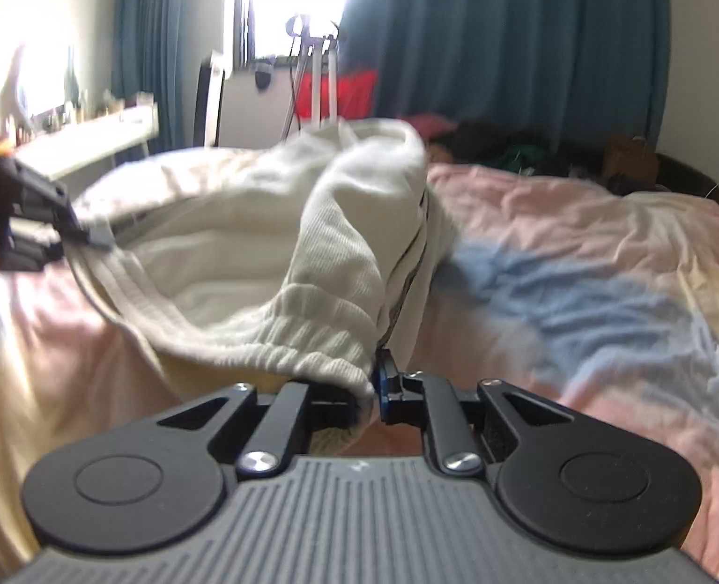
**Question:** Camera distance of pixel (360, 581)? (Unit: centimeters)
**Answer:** 3

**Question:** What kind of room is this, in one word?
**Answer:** Bedroom

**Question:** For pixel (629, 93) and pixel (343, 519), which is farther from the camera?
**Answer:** pixel (629, 93)

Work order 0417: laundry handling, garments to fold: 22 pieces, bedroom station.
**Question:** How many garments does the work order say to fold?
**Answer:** 22 pieces

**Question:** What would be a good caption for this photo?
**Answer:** A gripper holds the edge of a cream-coloured garment above a bed with pastel covers.

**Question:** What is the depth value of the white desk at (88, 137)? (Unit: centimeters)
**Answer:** 114

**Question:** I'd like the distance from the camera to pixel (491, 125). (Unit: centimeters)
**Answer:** 141

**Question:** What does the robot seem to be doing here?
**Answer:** It seems to be handling a pale piece of clothing with two grippers, perhaps to fold or straighten it.

